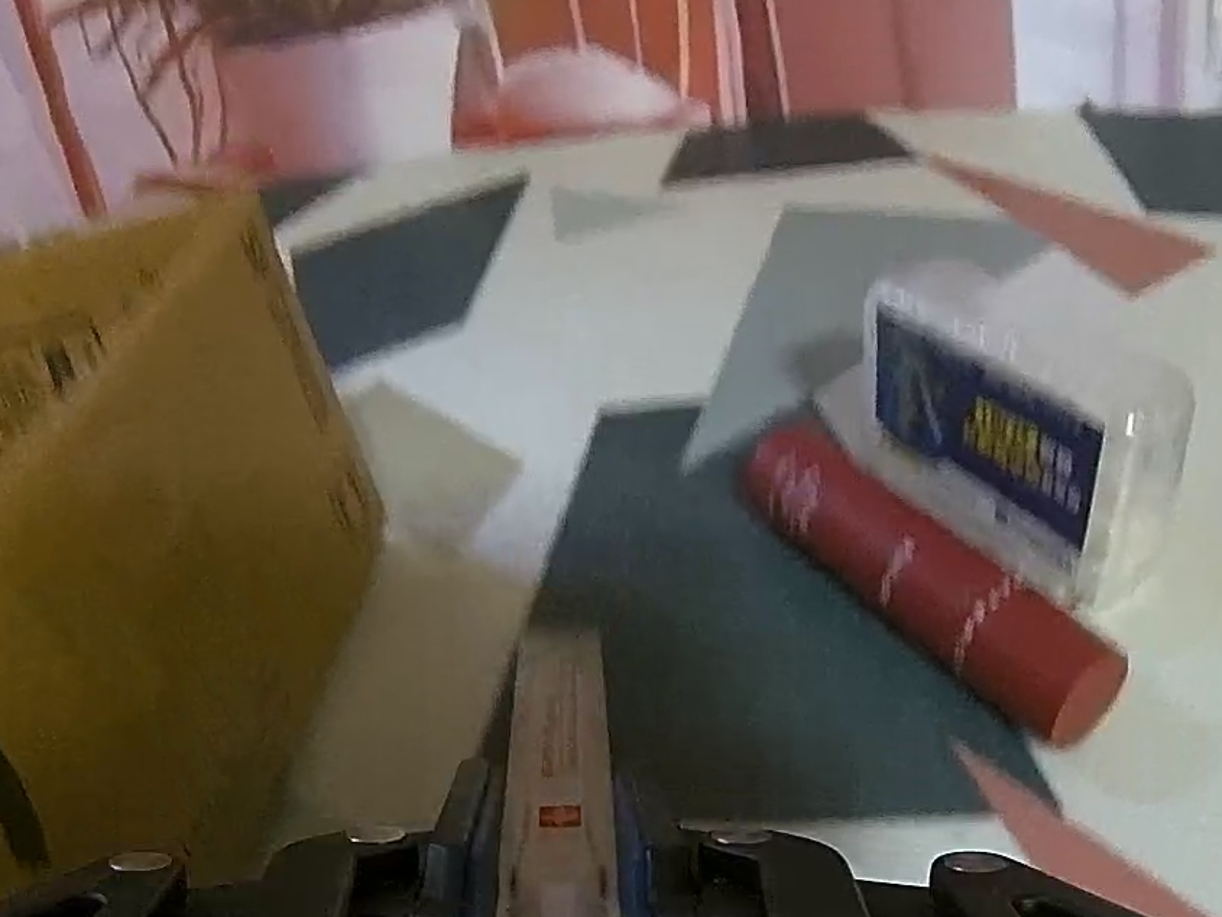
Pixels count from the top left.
the red cylinder located at column 939, row 577 width, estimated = 1 in.
estimated depth of the blue label located at column 1018, row 425 = 8 in.
viewer distance to the box located at column 55, row 566 = 6 in.
